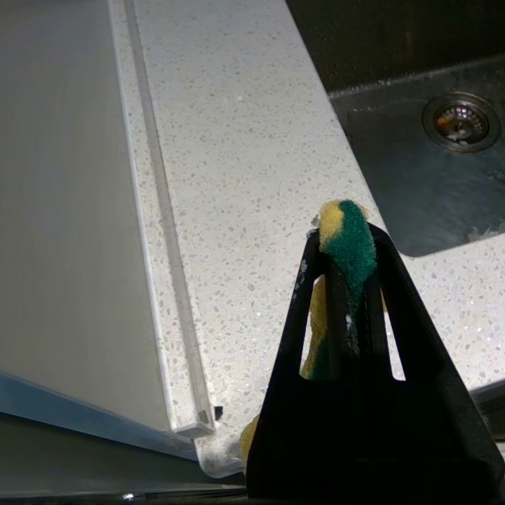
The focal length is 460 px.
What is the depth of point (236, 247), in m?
0.34
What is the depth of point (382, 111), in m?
0.70
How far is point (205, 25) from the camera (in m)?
0.47
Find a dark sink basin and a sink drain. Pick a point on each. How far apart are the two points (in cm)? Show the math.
Dark sink basin: at (449, 74), depth ≈ 73.3 cm
Sink drain: at (461, 123), depth ≈ 69.9 cm
Offset in the image plane ≈ 9.0 cm
Depth offset = 73.3 − 69.9 = 3.4 cm
Straight-line distance = √(offset in the image plane² + depth offset²) = √(9.0² + 3.4²) = 9.6 cm
